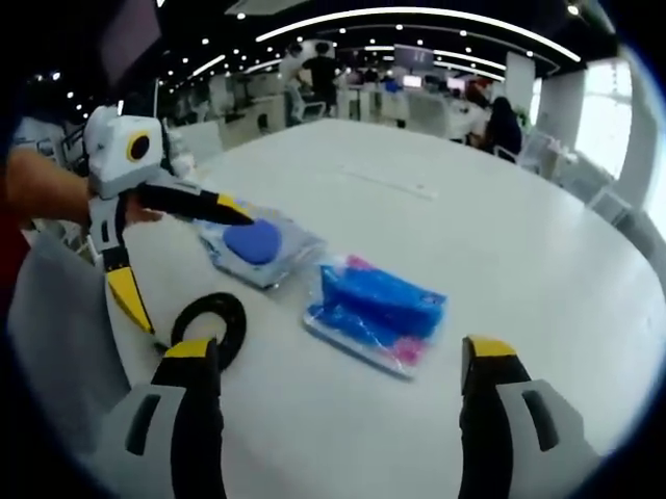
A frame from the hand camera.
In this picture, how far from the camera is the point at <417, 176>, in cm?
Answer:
I'd say 49.9 centimetres.
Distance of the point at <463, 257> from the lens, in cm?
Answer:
29.1 centimetres from the camera.
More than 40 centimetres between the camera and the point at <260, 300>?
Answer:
No.
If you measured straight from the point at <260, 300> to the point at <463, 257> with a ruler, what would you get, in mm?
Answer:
Approximately 287 millimetres.
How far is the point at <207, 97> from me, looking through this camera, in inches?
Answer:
I'd say 143.2 inches.
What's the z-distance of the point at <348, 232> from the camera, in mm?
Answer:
About 340 millimetres from the camera.
